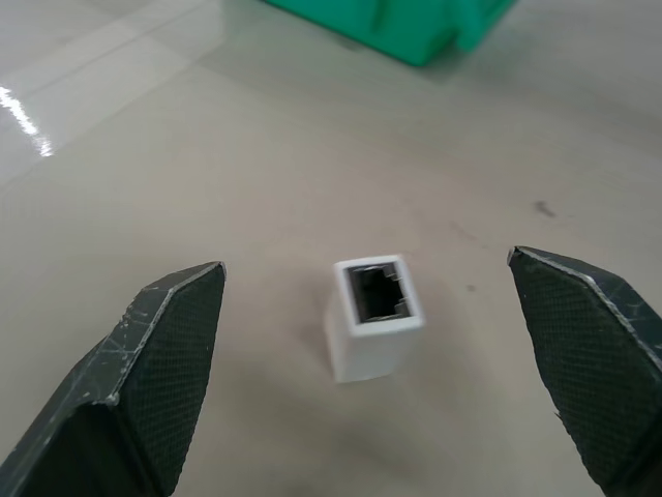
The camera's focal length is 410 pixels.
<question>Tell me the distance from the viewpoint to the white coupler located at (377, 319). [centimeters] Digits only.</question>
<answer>9.8</answer>
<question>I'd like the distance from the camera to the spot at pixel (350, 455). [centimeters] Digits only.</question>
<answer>9.8</answer>
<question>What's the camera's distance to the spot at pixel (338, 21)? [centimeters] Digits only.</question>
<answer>21.4</answer>
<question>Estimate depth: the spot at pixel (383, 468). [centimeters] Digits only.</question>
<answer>9.5</answer>
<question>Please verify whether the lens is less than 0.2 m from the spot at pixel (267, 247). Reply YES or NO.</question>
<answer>YES.</answer>
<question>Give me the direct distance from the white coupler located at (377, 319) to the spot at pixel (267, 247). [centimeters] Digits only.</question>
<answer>5.1</answer>
